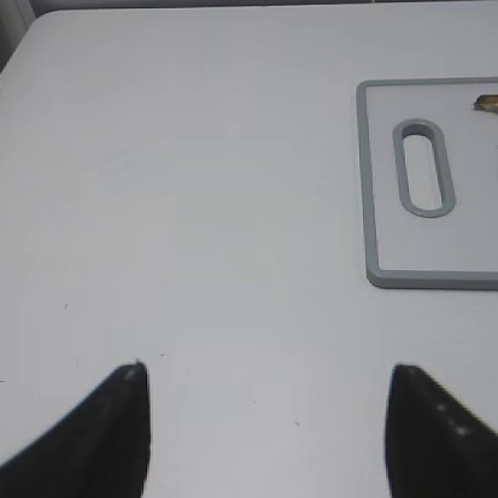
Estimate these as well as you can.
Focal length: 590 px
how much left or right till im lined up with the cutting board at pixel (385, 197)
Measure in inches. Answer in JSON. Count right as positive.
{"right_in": 3.9}

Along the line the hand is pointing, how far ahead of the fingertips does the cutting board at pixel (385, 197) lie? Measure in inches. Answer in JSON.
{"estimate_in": 13.7}

